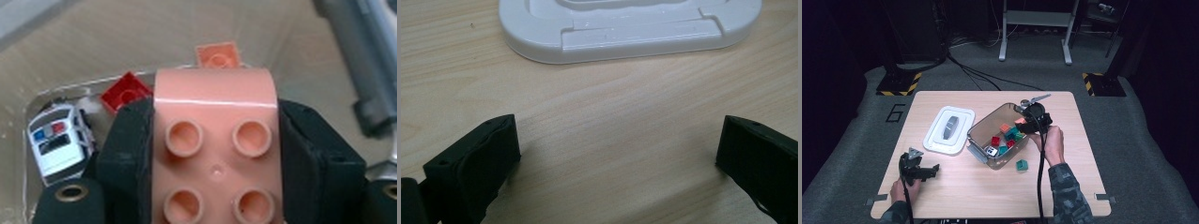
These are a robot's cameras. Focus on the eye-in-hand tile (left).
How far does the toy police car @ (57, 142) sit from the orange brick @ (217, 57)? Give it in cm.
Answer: It's about 13.3 centimetres.
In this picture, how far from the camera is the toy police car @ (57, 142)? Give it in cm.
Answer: It's about 24.8 centimetres away.
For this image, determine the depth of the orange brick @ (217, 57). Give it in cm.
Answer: Maybe 29.6 centimetres.
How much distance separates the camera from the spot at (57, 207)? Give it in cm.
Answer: Approximately 6.5 centimetres.
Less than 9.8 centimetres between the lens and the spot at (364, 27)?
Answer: nope
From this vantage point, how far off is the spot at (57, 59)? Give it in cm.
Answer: About 28.6 centimetres.
